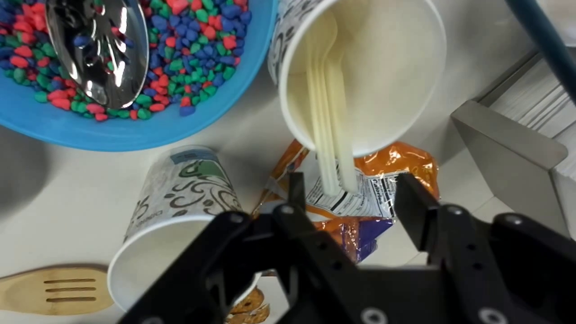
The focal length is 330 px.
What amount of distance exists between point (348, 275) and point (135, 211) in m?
0.170

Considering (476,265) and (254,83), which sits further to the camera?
(254,83)

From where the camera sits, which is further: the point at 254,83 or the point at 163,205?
the point at 254,83

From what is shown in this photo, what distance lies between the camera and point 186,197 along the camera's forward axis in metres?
0.196

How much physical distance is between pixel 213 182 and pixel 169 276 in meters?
0.134

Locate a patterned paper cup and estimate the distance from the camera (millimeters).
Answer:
(396, 67), 195 millimeters

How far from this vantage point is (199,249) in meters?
0.104

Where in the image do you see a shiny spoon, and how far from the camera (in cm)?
[99,59], 18.6 cm

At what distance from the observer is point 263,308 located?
0.385 metres

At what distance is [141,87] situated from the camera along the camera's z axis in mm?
197

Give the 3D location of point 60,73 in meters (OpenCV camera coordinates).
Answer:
(-0.130, -0.051, 0.188)

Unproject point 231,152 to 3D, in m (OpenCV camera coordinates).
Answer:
(-0.051, -0.010, 0.285)

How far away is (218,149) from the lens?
0.921 ft

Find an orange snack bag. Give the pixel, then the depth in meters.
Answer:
(405, 155), 0.291 meters

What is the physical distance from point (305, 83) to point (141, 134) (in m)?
0.104

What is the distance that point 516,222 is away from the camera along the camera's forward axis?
0.117m

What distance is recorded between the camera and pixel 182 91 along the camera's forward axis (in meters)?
0.210

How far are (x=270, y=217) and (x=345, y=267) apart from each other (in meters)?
0.044

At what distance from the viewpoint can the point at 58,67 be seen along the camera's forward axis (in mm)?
186

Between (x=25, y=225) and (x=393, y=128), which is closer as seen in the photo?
(x=393, y=128)
